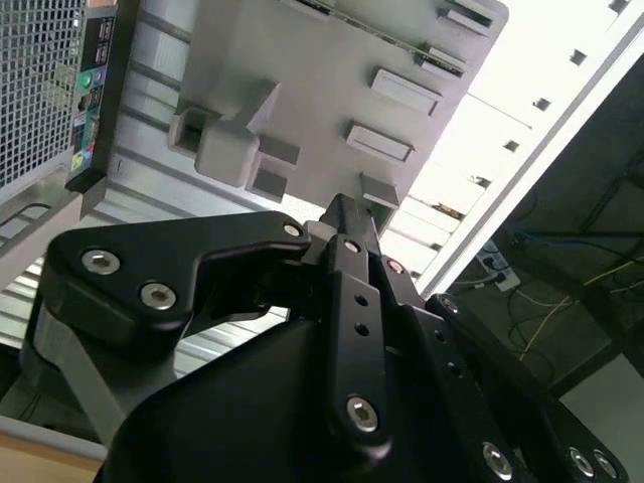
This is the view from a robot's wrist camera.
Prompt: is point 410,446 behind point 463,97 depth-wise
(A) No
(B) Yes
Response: (A)

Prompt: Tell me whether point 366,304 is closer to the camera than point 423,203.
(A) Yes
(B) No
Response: (A)

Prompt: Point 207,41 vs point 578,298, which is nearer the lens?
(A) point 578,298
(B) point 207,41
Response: (B)

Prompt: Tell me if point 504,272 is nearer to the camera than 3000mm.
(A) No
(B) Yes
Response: (B)

